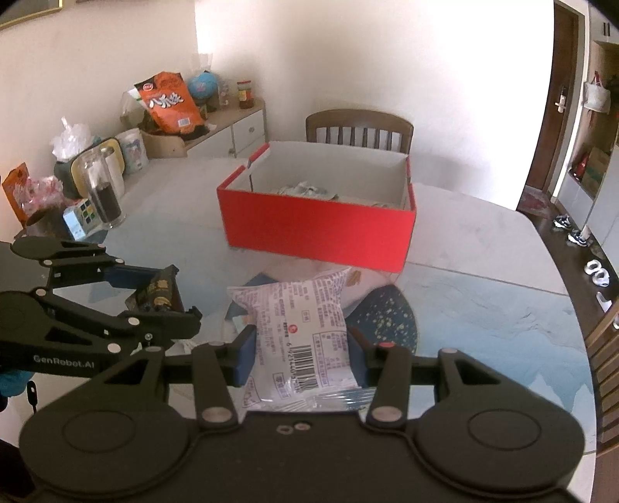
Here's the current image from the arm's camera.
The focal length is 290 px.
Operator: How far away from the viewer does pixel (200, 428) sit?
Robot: 51 mm.
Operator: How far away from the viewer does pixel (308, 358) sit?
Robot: 127 mm.
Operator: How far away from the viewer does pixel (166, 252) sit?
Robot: 458 mm.
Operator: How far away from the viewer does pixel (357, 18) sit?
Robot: 826 mm.
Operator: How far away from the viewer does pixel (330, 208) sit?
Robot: 361 mm.
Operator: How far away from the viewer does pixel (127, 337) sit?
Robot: 127 mm.
